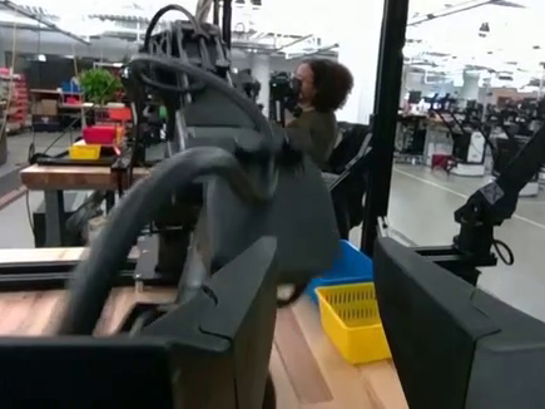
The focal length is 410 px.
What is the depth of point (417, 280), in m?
0.077
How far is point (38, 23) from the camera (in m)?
4.546
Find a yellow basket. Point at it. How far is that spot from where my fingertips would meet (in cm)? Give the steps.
Where the fingertips would meet: at (332, 257), depth ≈ 11.0 cm
Yellow basket: at (348, 306), depth ≈ 55.4 cm
Forward = object depth − fingertip depth = 55.4 − 11.0 = 44.4 cm
Right of the fingertips ≈ 6.4 cm
Down from the fingertips ≈ 14.5 cm
Total distance = √(forward² + right² + down²) = √(44.4² + 6.4² + 14.5²) = 47.1 cm
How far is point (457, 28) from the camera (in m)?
4.922
